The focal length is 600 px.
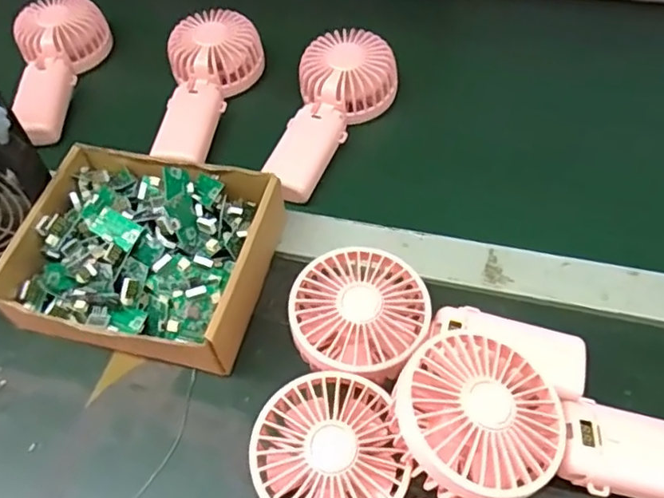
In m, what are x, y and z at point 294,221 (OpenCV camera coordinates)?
(-0.029, -0.021, 0.463)

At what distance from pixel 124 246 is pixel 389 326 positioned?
18.5cm

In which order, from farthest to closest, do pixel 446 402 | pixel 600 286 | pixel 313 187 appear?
pixel 313 187, pixel 600 286, pixel 446 402

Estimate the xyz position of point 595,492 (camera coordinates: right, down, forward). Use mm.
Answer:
(140, 129, 314)

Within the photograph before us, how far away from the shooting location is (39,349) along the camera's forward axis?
41.3 centimetres

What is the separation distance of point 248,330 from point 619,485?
0.24m

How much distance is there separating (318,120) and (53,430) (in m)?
0.30

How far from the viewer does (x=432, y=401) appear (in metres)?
0.30

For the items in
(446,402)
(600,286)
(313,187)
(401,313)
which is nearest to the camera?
(446,402)

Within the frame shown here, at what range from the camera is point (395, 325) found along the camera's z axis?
14.48 inches

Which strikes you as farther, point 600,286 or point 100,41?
point 100,41

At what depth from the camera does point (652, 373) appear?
37.7 cm

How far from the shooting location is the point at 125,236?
40.1cm

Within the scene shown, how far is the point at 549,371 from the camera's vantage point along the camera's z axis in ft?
1.18

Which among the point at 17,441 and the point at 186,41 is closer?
the point at 17,441

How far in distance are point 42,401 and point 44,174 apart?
0.16 m

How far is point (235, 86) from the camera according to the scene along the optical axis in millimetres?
556

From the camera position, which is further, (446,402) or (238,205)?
(238,205)

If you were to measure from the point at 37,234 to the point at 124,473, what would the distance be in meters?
0.17

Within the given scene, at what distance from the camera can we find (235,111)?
552 millimetres

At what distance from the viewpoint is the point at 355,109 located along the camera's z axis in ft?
1.71

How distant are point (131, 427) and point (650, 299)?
14.18 inches

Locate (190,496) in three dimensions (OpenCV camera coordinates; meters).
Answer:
(-0.084, 0.147, 0.355)
